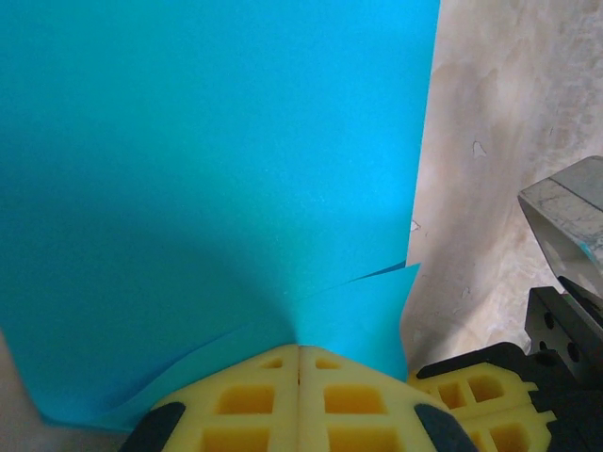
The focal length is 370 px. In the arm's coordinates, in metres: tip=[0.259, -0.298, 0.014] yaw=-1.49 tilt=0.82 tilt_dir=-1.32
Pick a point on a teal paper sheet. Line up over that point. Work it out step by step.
Teal paper sheet: at (210, 157)
Going straight down, the gripper lands at: (291, 359)
Offset right in the image ≈ -0.020 m
Offset up in the image ≈ 0.054 m
Image right, in the arm's axes = (cos(yaw), sin(yaw)) = (cos(-1.49), sin(-1.49)) = (0.081, -0.997)
Image up, in the arm's axes = (-sin(yaw), cos(yaw)) = (0.997, 0.081)
Move = offset right × image right + offset up × image up = -0.020 × (0.081, -0.997) + 0.054 × (0.997, 0.081) = (0.052, 0.024) m
New position = tip + move = (0.259, -0.298) + (0.052, 0.024) = (0.311, -0.274) m
Length of the move = √(0.052² + 0.024²) = 0.057 m
Already lined up (within 0.02 m)? 0.057 ≥ 0.02, so no
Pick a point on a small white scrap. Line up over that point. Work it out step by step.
Small white scrap: at (478, 151)
Going straight down, the gripper lands at: (291, 359)
Offset right in the image ≈ 0.102 m
Offset up in the image ≈ 0.044 m
Image right, in the arm's axes = (cos(yaw), sin(yaw)) = (cos(-1.49), sin(-1.49)) = (0.081, -0.997)
Image up, in the arm's axes = (-sin(yaw), cos(yaw)) = (0.997, 0.081)
Move = offset right × image right + offset up × image up = 0.102 × (0.081, -0.997) + 0.044 × (0.997, 0.081) = (0.052, -0.098) m
New position = tip + move = (0.259, -0.298) + (0.052, -0.098) = (0.311, -0.396) m
Length of the move = √(0.052² + (-0.098)²) = 0.111 m
Already lined up (within 0.02 m)? 0.111 ≥ 0.02, so no
